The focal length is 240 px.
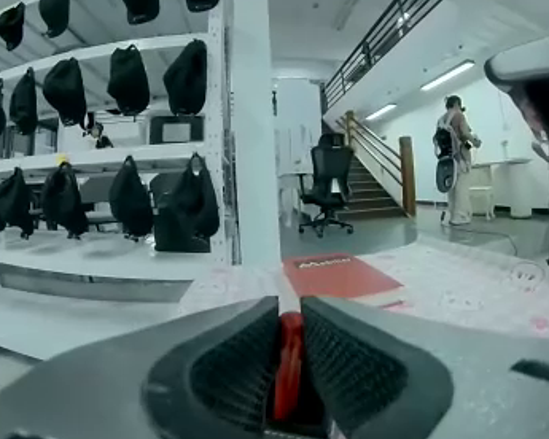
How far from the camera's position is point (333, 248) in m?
2.286

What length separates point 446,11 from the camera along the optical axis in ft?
5.910

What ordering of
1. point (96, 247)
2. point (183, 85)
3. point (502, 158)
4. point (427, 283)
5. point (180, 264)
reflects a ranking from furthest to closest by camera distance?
point (502, 158)
point (96, 247)
point (180, 264)
point (183, 85)
point (427, 283)

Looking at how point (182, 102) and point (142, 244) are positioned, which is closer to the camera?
point (182, 102)

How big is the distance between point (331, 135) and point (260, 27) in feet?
4.861

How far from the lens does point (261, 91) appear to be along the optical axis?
123.6 centimetres

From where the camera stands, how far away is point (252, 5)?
1145 millimetres

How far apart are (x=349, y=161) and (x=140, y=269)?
2354mm

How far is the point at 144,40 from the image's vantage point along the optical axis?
69.3cm

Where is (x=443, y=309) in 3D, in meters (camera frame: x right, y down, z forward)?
(0.281, 0.162, 0.353)

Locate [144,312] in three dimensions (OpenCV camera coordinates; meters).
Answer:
(-0.751, 0.556, 1.297)

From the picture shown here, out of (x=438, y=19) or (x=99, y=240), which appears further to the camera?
(x=438, y=19)

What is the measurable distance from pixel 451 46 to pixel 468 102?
1060 millimetres

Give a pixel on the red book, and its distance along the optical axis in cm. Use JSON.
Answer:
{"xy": [344, 279], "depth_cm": 46.3}

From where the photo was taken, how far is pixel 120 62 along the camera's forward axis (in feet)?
2.025

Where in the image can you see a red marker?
(287, 368)

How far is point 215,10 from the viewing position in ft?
2.300

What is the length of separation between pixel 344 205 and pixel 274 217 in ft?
5.379

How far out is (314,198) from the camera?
8.773 ft
